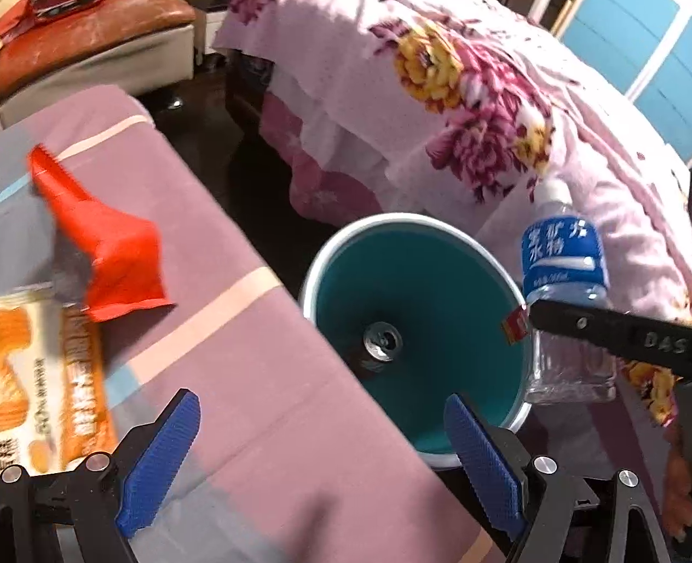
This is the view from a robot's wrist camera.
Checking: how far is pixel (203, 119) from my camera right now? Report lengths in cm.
100.9
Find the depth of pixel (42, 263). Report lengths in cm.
15.1
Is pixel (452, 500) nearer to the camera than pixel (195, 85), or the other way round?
pixel (452, 500)
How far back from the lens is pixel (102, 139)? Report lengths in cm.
21.6
